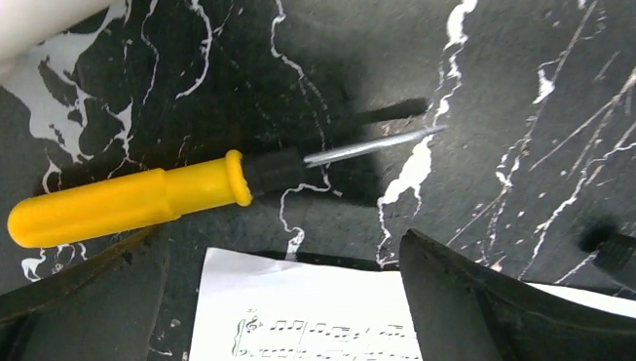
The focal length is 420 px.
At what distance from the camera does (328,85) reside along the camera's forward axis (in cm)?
13.7

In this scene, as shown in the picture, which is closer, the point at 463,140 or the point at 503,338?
the point at 503,338

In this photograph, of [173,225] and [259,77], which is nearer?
[259,77]

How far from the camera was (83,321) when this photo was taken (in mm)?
85

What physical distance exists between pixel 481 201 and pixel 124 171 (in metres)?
0.135

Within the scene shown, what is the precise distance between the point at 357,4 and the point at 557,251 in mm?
139

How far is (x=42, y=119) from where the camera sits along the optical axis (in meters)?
0.130

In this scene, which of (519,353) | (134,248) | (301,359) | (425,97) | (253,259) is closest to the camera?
(519,353)

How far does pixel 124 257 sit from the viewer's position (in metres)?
0.109

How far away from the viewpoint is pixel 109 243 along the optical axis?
15.7 cm

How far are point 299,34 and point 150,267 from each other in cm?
8.6

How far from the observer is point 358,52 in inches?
5.26

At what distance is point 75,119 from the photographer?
131 millimetres

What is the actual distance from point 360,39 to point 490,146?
0.064 meters

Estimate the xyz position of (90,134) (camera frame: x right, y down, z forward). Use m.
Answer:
(-0.076, -0.015, 0.134)

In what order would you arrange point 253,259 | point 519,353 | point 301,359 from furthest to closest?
point 301,359 → point 253,259 → point 519,353

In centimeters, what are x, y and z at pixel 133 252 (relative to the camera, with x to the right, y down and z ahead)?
(-5.2, 2.0, 11.5)

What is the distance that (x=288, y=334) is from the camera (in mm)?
193

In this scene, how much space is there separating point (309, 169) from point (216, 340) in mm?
97

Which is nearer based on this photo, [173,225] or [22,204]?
[22,204]

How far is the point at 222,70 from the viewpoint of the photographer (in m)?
0.130

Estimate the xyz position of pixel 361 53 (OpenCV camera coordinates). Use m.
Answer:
(0.013, -0.040, 0.134)

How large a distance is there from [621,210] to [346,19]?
14.2 centimetres
